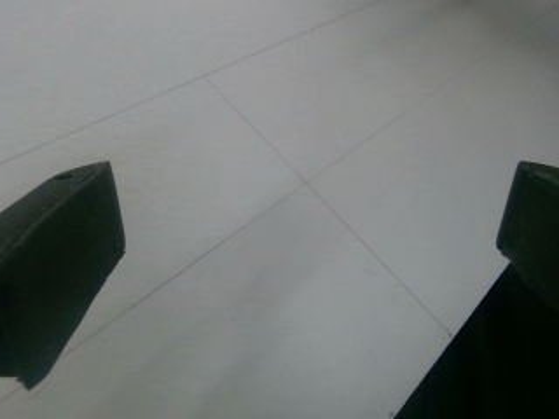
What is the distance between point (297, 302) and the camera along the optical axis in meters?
0.177

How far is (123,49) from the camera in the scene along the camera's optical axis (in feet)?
0.745

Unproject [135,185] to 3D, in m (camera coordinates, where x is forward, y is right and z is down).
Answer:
(0.188, -0.071, -0.012)

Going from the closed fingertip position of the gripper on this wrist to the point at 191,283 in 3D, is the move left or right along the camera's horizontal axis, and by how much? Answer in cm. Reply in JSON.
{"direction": "left", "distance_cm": 4.6}

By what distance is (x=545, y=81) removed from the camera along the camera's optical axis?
0.309m

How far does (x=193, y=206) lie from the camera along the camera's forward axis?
0.189 m

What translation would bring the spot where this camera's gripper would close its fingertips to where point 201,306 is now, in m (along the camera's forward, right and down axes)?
(0.060, -0.041, 0.047)

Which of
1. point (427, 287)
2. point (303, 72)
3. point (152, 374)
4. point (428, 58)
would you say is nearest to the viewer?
point (152, 374)

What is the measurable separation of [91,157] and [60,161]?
0.046ft

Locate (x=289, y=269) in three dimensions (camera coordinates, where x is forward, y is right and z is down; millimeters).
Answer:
(184, 5, 29)

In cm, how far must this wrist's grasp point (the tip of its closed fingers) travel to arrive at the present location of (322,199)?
10.1

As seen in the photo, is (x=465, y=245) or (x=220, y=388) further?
(x=465, y=245)

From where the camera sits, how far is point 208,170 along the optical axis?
0.200m

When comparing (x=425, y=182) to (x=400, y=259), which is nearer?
(x=400, y=259)

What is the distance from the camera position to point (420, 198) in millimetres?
222

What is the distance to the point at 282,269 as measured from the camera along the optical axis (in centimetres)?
18.3

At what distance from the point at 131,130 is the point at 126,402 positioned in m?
0.131

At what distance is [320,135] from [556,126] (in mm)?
196

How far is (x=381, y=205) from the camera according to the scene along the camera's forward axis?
214mm

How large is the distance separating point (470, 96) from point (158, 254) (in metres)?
0.246

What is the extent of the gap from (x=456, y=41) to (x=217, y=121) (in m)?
0.221

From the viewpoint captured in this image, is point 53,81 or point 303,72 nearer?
point 53,81

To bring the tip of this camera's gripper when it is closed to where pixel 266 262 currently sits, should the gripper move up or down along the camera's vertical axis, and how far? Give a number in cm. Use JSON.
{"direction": "down", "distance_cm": 3.0}

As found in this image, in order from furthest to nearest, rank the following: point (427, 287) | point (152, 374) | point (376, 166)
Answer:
1. point (376, 166)
2. point (427, 287)
3. point (152, 374)

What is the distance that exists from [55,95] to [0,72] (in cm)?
3.0

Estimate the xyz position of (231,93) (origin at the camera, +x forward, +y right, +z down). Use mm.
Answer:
(229, -29, -70)

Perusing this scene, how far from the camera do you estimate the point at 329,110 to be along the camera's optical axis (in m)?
0.239
